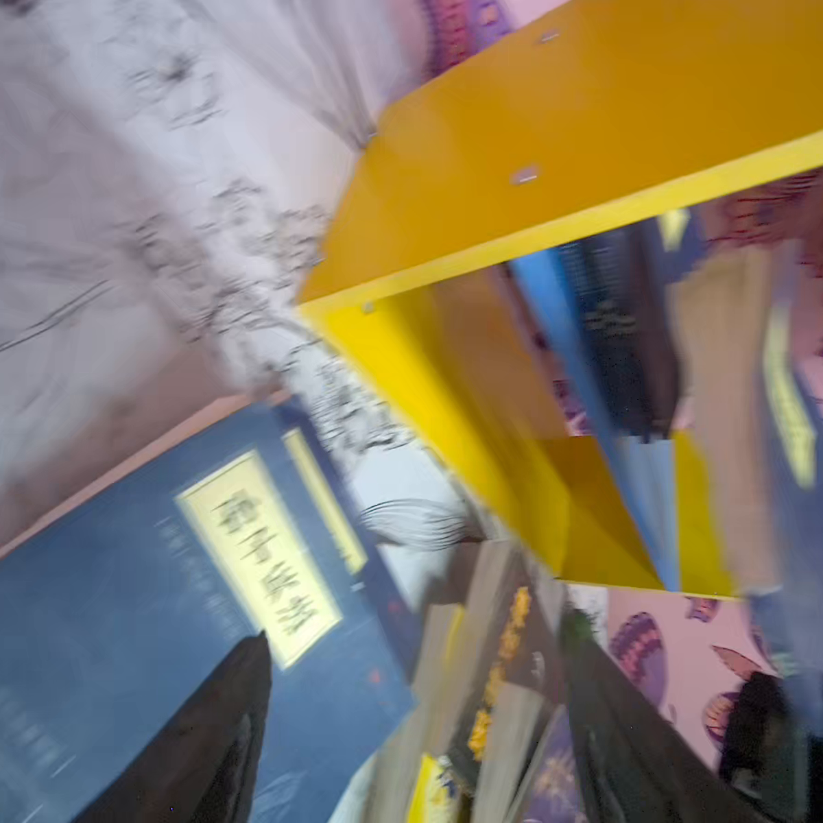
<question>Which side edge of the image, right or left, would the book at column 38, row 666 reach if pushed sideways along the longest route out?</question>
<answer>right</answer>
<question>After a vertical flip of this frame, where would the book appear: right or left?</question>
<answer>left</answer>
